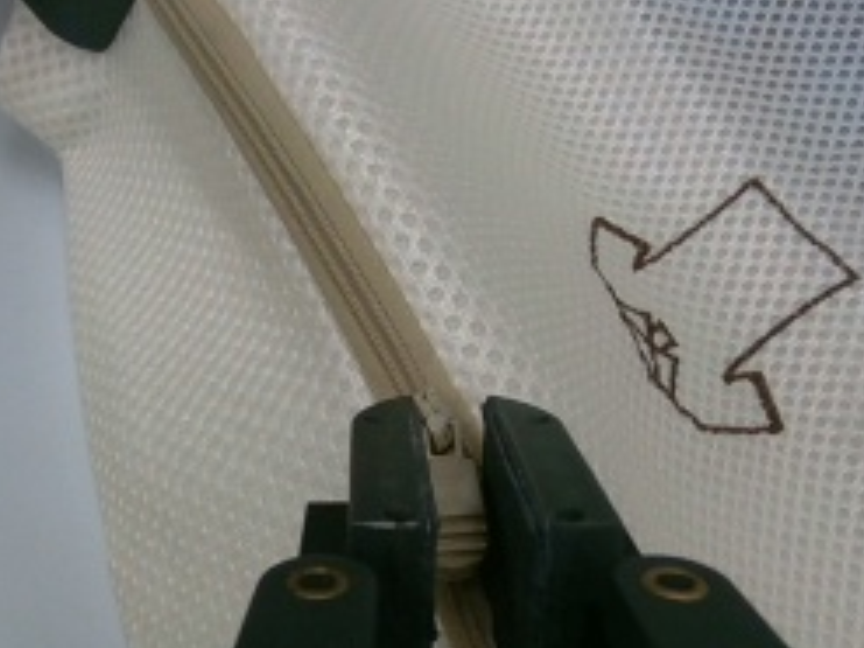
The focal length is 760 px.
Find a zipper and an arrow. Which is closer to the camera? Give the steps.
Zipper: at (288, 187), depth ≈ 12.5 cm
Arrow: at (708, 316), depth ≈ 18.0 cm
Comparison: 12.5 < 18.0
Closer: zipper
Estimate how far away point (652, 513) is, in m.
0.166
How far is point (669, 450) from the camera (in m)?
0.173
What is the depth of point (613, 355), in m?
0.181
